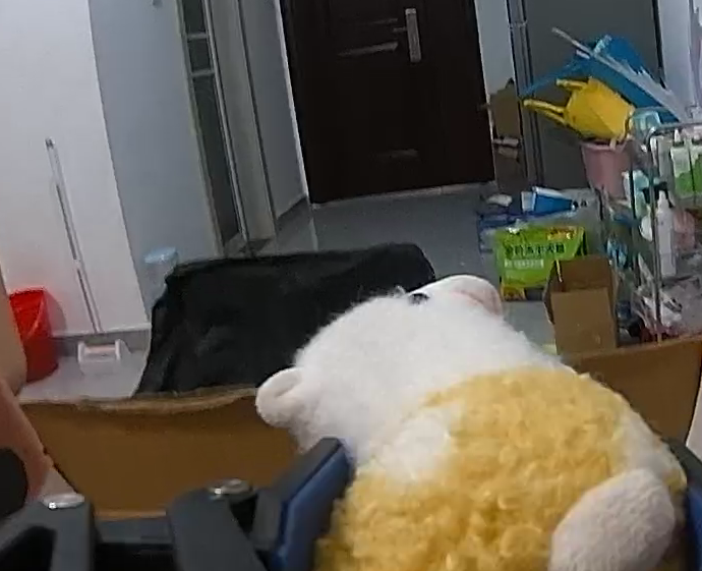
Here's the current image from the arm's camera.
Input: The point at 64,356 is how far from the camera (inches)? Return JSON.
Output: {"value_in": 117.7}
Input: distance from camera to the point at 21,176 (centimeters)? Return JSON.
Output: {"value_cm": 274.3}
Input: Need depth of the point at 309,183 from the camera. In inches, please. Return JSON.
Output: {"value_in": 194.6}
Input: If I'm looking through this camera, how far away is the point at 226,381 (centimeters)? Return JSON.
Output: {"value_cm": 122.4}
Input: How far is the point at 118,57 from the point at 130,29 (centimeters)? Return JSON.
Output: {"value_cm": 17.7}
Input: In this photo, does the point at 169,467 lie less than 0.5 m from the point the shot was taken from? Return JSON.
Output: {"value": true}
